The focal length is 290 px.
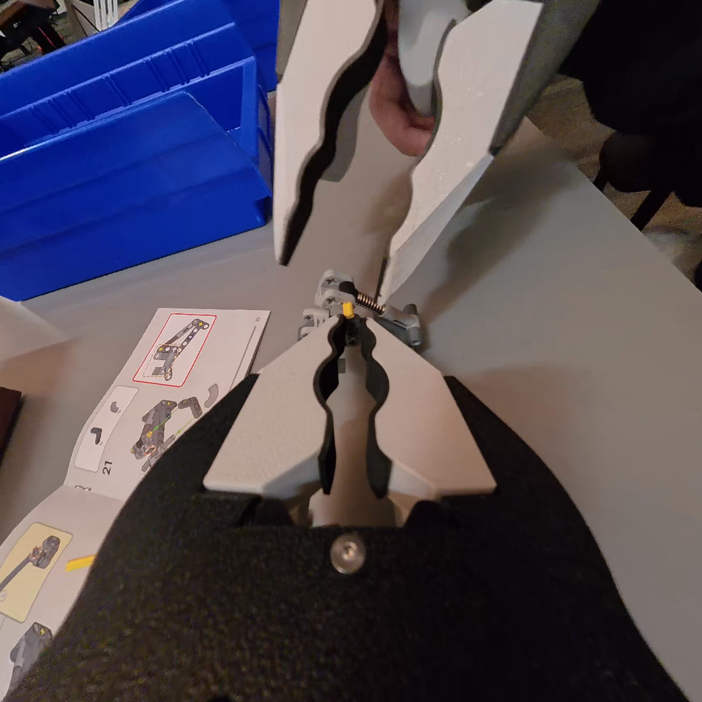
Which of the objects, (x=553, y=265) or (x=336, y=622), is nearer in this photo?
(x=336, y=622)

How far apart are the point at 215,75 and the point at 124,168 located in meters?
0.200

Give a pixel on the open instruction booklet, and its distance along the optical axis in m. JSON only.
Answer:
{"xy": [182, 380], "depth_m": 0.201}

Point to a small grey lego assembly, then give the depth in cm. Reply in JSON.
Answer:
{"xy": [334, 294], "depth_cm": 13.6}

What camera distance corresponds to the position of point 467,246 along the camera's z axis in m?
0.202

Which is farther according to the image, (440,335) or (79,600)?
(440,335)

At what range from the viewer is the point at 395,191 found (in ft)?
0.797

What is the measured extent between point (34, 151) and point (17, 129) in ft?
0.852

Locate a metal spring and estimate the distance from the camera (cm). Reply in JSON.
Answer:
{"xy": [366, 302], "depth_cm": 14.3}

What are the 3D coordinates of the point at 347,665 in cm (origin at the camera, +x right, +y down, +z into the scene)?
(0.0, 4.2, 3.9)

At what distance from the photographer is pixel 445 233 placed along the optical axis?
0.212 metres

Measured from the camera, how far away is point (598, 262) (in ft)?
0.574

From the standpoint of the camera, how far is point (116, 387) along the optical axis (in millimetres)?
210

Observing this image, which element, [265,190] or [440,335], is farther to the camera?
[265,190]

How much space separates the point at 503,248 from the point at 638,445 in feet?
0.425

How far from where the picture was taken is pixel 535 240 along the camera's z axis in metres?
0.191

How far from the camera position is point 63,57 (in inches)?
11.23

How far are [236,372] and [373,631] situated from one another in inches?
6.84

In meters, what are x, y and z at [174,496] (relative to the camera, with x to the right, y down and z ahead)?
(-0.037, 0.031, 0.062)

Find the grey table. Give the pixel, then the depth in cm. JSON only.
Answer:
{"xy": [551, 380], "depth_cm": 15.2}

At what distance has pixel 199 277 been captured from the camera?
24.9cm
